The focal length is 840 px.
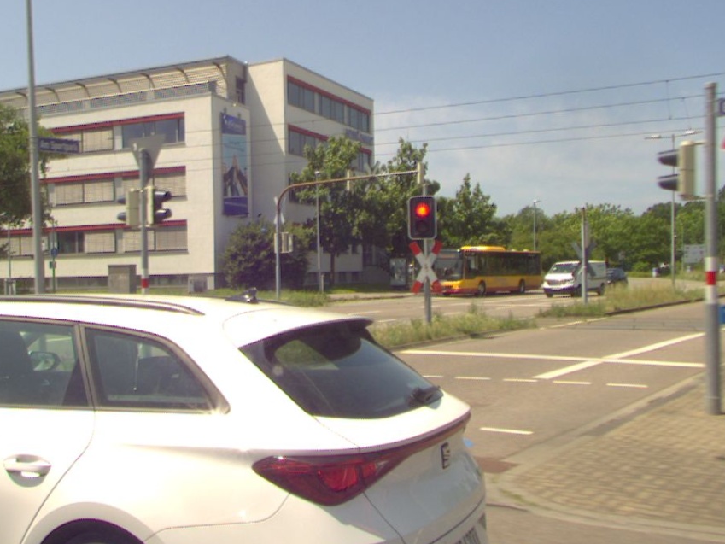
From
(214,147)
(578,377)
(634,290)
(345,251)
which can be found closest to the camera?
(578,377)

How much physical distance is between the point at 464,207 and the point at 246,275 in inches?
1014

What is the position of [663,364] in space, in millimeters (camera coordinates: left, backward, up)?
(-4901, -15076, -1493)

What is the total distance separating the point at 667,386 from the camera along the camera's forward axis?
1251 centimetres

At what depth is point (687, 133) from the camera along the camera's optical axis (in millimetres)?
40876

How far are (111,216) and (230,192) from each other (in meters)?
8.01

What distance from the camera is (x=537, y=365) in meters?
15.0

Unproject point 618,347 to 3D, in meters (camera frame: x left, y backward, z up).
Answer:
(-5.19, -18.56, -1.50)

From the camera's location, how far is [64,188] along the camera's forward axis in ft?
175

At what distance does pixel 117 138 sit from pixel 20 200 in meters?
12.2

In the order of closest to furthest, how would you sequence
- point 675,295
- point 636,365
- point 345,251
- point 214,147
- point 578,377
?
point 578,377
point 636,365
point 675,295
point 214,147
point 345,251

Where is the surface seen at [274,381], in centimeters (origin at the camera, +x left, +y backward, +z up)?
(31, -287, -36)

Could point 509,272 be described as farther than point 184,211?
Yes

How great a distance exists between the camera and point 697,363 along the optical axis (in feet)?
50.2

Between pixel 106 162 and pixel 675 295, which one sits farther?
pixel 106 162

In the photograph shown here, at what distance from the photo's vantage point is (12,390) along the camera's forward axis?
3549 mm

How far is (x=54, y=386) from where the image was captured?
3.44 meters

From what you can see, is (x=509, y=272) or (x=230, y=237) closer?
(x=230, y=237)

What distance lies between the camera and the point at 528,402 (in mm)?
10958

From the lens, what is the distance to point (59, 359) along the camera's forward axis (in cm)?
346

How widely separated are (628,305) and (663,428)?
2435cm

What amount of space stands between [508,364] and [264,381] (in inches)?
499

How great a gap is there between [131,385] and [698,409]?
879cm
